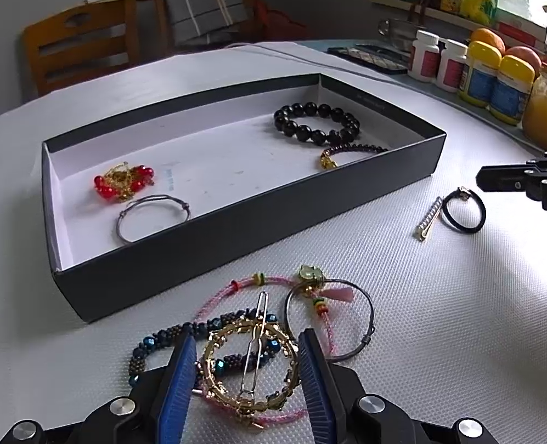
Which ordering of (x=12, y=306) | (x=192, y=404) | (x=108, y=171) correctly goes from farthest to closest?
(x=108, y=171) → (x=12, y=306) → (x=192, y=404)

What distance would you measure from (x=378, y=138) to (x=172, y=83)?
0.302 meters

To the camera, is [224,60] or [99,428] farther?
[224,60]

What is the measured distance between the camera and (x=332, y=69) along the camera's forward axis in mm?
525

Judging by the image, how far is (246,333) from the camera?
0.154 metres

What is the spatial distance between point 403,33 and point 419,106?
0.484m

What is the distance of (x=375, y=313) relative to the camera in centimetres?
16.7

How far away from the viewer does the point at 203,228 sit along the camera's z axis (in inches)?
6.31

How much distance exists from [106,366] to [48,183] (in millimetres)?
134

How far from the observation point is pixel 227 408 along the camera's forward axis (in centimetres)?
12.2

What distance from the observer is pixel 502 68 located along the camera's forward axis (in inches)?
15.96

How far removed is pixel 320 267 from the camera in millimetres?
191

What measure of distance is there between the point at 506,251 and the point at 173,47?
3.923ft

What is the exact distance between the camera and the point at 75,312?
14.3 centimetres

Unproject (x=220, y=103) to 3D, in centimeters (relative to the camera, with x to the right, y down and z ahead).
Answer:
(-5.0, -11.5, 31.0)

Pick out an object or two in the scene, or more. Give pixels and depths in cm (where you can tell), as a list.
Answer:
- black hair tie (463, 212)
- dark box (249, 237): 18.5 cm
- thin bangle (153, 223)
- gold ring bracelet (249, 369)

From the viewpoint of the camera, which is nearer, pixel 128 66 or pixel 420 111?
pixel 420 111

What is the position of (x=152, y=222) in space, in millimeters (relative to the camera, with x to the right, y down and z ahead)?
(-79, 0, 211)
